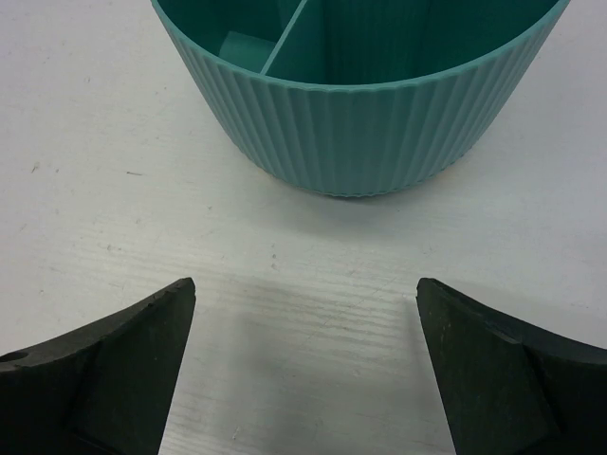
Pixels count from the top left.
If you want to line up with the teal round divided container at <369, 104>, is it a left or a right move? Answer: right
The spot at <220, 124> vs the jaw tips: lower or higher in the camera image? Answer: higher
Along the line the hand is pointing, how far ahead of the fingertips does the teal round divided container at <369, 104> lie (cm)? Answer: 1.7
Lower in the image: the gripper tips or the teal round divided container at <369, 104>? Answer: the gripper tips
